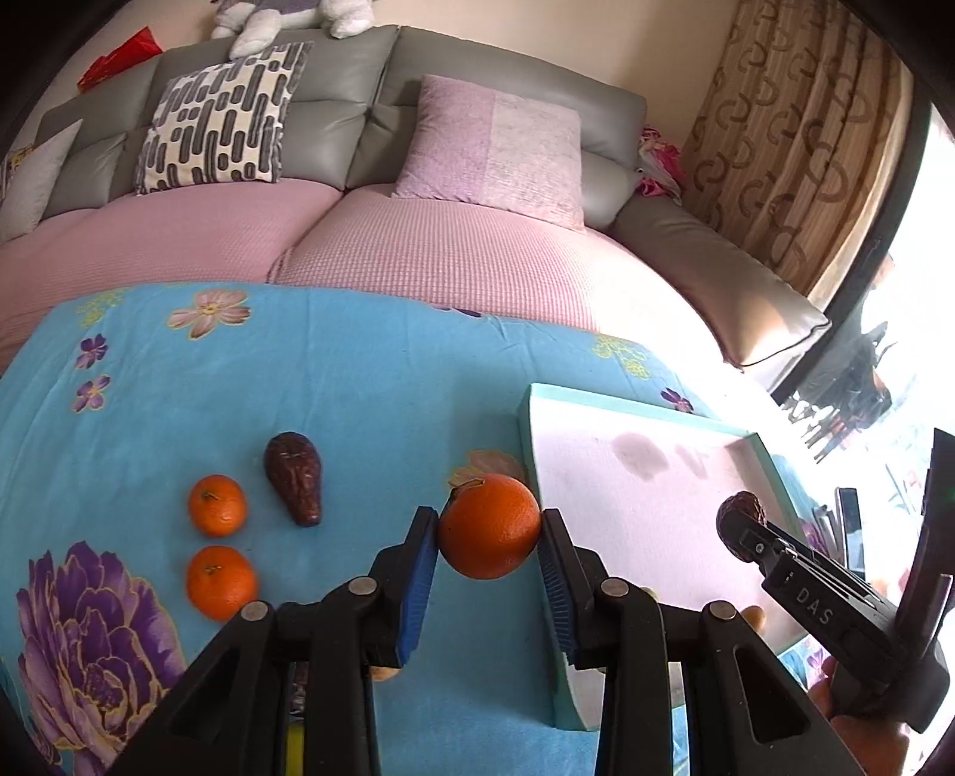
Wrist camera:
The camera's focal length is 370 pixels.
Told to pick the object farther left in the photo, which should the robot choose: the dark wrinkled fruit at (293, 464) or the orange at (489, 526)?
A: the orange B: the dark wrinkled fruit
=> B
If the orange at (489, 526) and the dark wrinkled fruit at (293, 464) swapped places, would the orange at (489, 526) end up farther from the camera than it is now?
A: no B: yes
=> B
When the wrist drifts right in the image from above the dark wrinkled fruit at (293, 464), is it going toward or away from the orange at (489, 526)?
A: away from B: toward
=> B
If the blue flowered cloth at (299, 351) were nudged away from the picture's centre line, which way would it travel, left or right?
A: right B: left
=> B
